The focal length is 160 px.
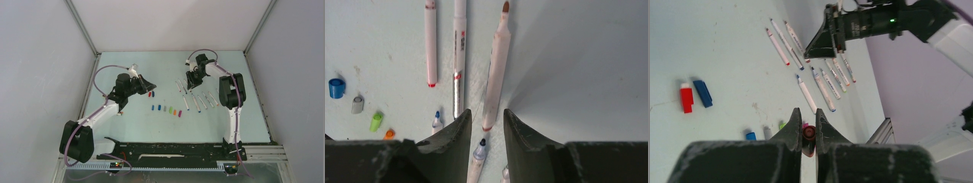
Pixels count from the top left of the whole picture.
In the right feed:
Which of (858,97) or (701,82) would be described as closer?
(701,82)

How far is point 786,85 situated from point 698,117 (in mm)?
175

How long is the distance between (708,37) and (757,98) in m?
0.13

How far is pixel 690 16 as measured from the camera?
0.24 metres

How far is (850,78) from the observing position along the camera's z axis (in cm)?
58.1

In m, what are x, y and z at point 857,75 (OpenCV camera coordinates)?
(0.170, -0.062, 0.622)

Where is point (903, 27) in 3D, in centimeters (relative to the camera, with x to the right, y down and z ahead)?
(16.8, -11.9, 30.0)

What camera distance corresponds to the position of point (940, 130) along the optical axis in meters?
0.39

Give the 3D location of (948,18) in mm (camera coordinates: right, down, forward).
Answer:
(222, -120, 265)

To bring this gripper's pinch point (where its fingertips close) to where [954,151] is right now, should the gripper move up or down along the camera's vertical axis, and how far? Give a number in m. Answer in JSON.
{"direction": "down", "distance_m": 0.116}

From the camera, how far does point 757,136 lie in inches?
11.63

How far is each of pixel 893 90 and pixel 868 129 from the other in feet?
0.86

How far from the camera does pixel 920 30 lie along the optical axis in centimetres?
28.9

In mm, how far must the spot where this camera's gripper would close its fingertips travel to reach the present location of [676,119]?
191

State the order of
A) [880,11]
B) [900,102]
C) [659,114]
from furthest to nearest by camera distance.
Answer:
[900,102] → [880,11] → [659,114]

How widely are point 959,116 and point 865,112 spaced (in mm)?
292

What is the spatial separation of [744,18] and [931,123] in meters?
0.81

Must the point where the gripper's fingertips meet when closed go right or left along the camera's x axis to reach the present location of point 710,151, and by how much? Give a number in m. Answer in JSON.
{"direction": "left", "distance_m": 0.019}

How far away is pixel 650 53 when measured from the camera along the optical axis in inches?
8.14

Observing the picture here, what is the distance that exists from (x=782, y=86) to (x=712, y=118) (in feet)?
0.48

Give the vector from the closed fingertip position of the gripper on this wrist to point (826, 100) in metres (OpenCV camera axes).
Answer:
(0.040, 0.005, 0.301)

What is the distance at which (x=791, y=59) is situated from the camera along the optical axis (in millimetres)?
384

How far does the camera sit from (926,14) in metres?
0.27

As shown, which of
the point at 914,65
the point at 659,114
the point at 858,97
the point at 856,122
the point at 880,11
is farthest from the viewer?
the point at 914,65

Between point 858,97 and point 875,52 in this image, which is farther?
point 875,52

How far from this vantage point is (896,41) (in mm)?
701
